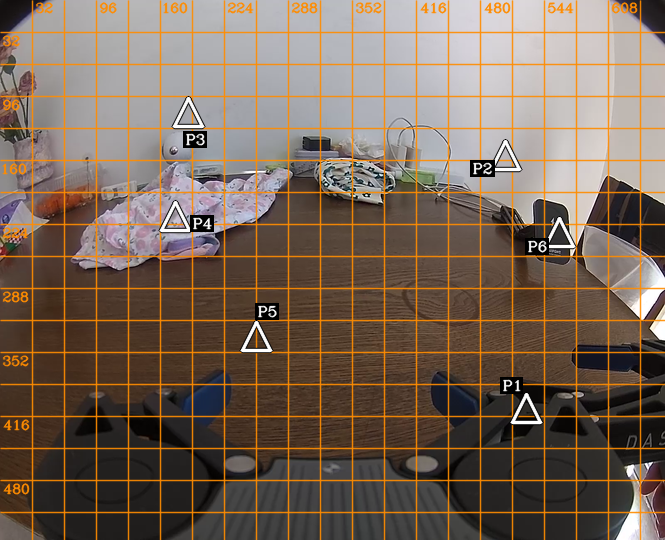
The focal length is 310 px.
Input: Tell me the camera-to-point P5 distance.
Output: 234 mm.
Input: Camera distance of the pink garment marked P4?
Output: 342 mm.
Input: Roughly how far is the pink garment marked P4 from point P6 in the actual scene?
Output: 514 mm.
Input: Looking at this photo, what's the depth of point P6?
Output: 340 mm.
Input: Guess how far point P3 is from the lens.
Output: 610 mm.
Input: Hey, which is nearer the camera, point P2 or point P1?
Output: Point P1.
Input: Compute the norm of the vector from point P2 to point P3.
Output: 907 mm.
